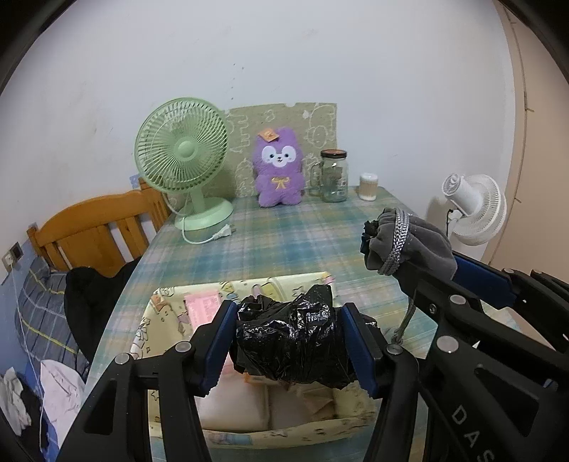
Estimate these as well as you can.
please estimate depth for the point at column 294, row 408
7.1 inches
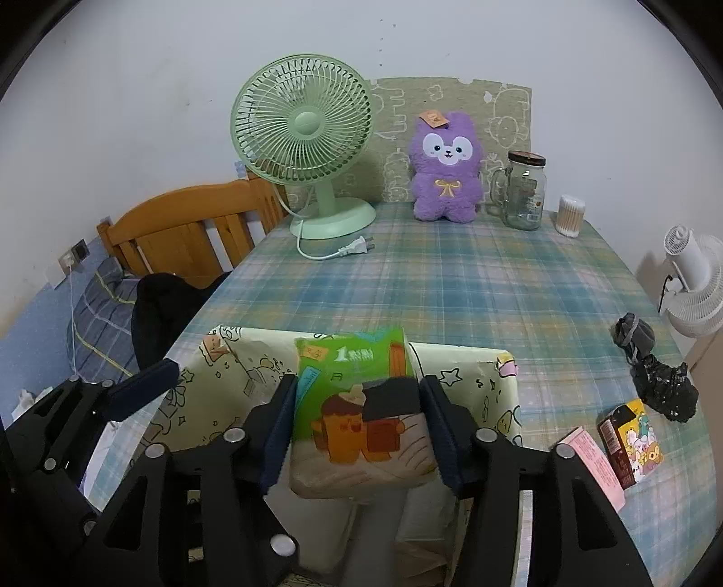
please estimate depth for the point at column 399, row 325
11.8 inches
